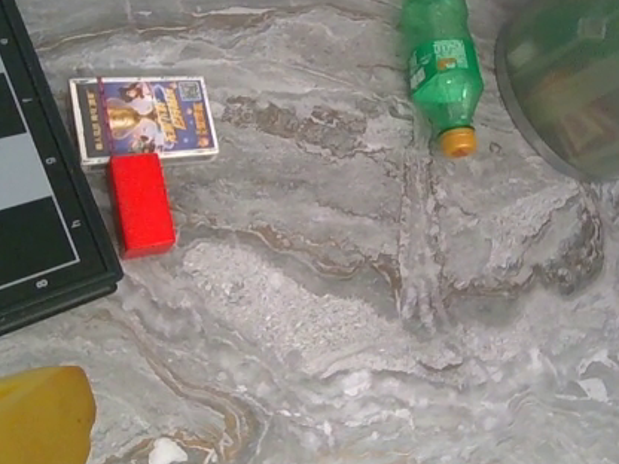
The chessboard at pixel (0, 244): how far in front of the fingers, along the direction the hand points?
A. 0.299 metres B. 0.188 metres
B. 0.188 metres
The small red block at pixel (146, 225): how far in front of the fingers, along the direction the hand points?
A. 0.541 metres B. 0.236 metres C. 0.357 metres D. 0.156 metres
B. 0.236 metres
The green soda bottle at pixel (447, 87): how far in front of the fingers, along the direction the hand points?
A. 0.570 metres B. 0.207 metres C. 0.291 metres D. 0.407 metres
D. 0.407 metres
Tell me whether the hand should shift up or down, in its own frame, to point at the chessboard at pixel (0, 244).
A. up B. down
B. down
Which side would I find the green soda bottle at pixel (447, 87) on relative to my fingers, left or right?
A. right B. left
A. right
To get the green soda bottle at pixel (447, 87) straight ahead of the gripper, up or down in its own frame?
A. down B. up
A. down
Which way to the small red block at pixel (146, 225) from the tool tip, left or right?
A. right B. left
B. left
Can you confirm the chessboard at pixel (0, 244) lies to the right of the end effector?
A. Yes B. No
B. No
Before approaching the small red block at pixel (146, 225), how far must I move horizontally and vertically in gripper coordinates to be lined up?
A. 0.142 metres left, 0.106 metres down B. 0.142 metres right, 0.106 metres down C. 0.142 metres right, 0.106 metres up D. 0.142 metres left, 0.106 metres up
A. 0.142 metres left, 0.106 metres down
